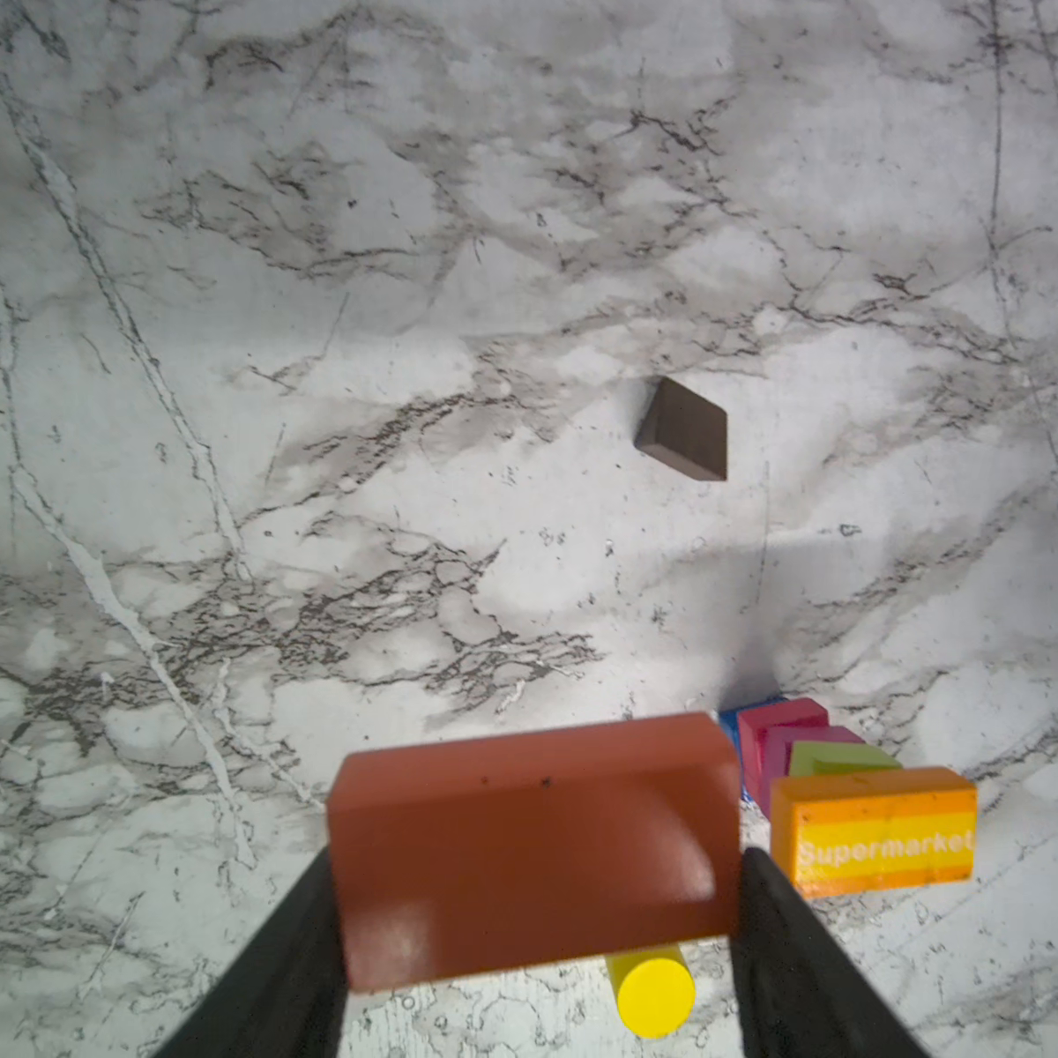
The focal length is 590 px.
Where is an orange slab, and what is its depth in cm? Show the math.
Pixel: (517, 850)
Endpoints: (334, 876), (738, 823)
Size in the image = sqrt((738 - 334)^2 + (876 - 823)^2) = 407 px
True size ≈ 5.9 cm
Depth = focal length * true size / size in the image = 590 * 5.9 / 407 = 8.6 cm
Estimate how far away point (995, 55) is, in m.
0.229
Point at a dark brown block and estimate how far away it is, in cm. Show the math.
Pixel: (682, 435)
Endpoints: (648, 410), (727, 454)
Size in the image = sqrt((727 - 648)^2 + (454 - 410)^2) = 90 px
True size ≈ 3.2 cm
Depth = focal length * true size / size in the image = 590 * 3.2 / 90 = 21.0 cm
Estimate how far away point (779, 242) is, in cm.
22.7
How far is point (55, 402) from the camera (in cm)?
20.2
